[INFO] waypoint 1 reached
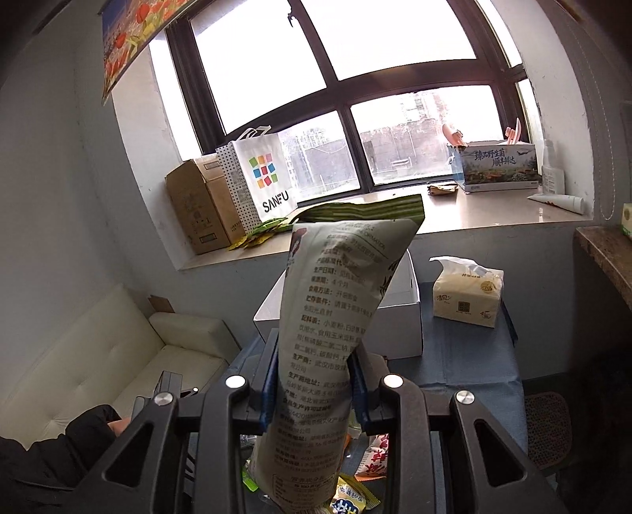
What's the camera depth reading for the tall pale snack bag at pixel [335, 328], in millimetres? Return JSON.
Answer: {"answer_mm": 83}
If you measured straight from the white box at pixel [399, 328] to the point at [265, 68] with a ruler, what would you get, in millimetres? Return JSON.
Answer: {"answer_mm": 1269}
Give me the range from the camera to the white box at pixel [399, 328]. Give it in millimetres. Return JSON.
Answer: {"answer_mm": 360}
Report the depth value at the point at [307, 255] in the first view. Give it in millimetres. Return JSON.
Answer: {"answer_mm": 93}
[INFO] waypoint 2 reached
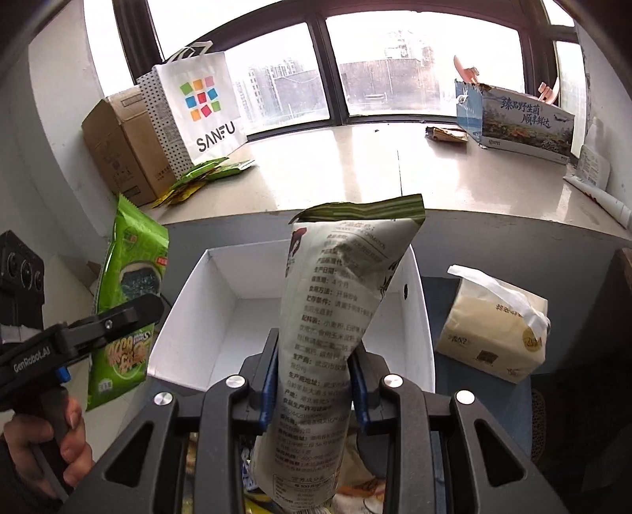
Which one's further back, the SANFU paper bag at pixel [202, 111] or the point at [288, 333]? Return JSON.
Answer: {"answer": "SANFU paper bag at pixel [202, 111]"}
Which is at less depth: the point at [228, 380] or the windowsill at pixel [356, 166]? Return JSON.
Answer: {"answer": "point at [228, 380]"}
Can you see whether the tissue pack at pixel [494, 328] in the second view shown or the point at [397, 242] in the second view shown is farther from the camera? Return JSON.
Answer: {"answer": "tissue pack at pixel [494, 328] in the second view shown"}
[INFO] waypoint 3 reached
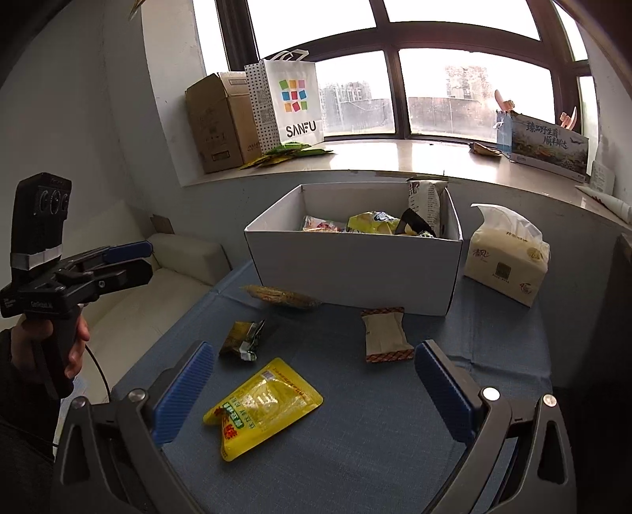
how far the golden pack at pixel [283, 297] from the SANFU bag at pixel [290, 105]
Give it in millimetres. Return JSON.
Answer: {"answer_mm": 823}
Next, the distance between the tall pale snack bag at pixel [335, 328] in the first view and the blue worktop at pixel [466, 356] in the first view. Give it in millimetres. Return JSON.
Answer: {"answer_mm": 378}
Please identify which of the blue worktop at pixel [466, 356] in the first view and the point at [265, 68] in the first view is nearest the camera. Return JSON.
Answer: {"answer": "blue worktop at pixel [466, 356] in the first view"}
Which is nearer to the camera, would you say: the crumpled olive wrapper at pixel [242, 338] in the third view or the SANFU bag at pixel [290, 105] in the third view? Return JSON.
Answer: {"answer": "crumpled olive wrapper"}
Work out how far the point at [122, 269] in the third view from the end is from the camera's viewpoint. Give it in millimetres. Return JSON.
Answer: {"answer_mm": 1095}
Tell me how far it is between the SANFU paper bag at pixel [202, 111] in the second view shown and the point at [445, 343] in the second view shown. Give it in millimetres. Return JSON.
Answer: {"answer_mm": 853}
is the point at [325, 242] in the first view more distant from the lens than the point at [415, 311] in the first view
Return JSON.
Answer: {"answer": false}
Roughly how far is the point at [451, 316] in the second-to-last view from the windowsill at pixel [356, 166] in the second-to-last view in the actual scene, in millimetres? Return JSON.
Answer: {"answer_mm": 314}
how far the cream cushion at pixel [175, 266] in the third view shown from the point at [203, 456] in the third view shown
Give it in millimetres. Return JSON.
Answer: {"answer_mm": 1063}
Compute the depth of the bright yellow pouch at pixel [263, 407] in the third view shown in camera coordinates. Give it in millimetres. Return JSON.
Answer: {"answer_mm": 227}
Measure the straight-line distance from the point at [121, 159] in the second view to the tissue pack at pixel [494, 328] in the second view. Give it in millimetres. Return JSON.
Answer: {"answer_mm": 918}
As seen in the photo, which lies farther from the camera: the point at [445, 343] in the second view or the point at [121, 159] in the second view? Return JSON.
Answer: {"answer": "point at [121, 159] in the second view"}
